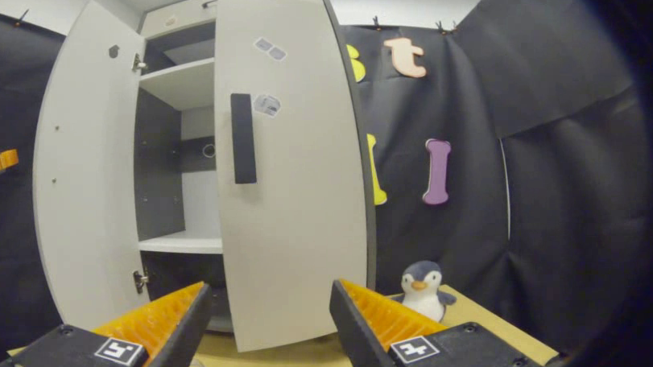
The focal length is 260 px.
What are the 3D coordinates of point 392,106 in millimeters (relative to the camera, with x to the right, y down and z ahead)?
(285, -350, 1000)

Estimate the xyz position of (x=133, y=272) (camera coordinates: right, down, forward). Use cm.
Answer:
(-40.5, 22.7, 41.2)

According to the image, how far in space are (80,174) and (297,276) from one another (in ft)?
1.39

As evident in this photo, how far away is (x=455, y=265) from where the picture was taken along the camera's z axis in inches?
39.58

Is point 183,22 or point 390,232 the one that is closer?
point 183,22

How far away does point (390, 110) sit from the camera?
3.279 ft

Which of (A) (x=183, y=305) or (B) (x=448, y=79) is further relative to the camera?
(B) (x=448, y=79)

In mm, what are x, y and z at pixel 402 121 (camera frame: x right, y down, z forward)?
(320, -280, 993)

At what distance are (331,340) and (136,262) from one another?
0.53 meters

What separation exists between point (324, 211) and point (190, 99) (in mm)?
541

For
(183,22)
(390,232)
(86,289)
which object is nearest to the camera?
(86,289)

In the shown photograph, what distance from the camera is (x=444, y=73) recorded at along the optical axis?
1021mm

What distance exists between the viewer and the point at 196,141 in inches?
28.69

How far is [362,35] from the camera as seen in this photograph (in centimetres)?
109.4

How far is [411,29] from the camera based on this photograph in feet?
3.48

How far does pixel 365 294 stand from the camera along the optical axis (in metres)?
0.13

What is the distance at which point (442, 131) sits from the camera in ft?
3.29

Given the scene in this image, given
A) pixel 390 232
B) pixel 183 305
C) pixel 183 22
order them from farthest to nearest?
pixel 390 232 → pixel 183 22 → pixel 183 305

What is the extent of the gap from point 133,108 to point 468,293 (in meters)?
1.48

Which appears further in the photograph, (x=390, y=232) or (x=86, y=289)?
(x=390, y=232)

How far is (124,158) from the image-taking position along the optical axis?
420mm

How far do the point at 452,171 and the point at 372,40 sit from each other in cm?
77.9
